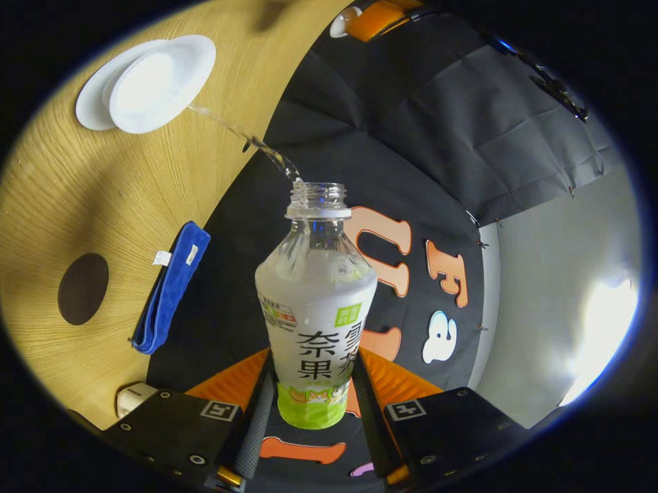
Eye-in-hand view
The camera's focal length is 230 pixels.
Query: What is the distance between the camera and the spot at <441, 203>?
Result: It's about 40.9 inches away.
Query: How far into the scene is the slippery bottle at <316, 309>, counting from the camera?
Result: I'd estimate 3.2 inches.
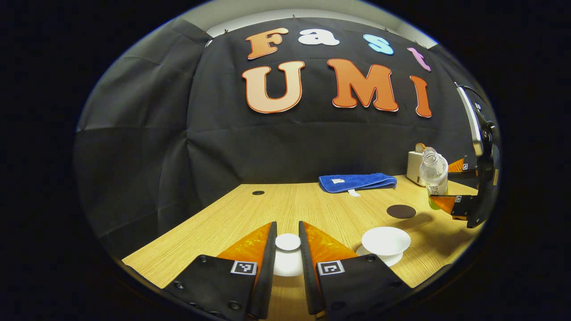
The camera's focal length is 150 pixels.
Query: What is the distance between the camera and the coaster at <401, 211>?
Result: It's about 11.9 inches away.
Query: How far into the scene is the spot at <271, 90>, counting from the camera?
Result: I'd estimate 25.1 inches.
